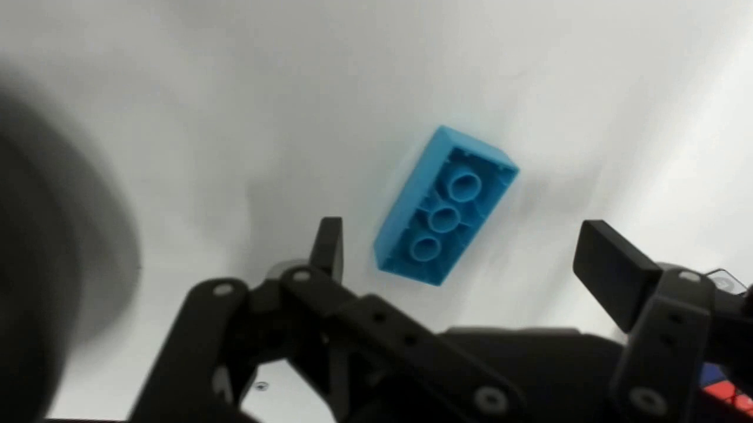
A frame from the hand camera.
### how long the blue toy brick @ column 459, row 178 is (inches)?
roughly 3.0 inches

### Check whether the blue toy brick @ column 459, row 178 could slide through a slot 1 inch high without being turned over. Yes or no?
yes

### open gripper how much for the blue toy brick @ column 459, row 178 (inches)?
roughly 1.6 inches

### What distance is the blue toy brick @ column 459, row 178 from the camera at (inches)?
roughly 7.4 inches

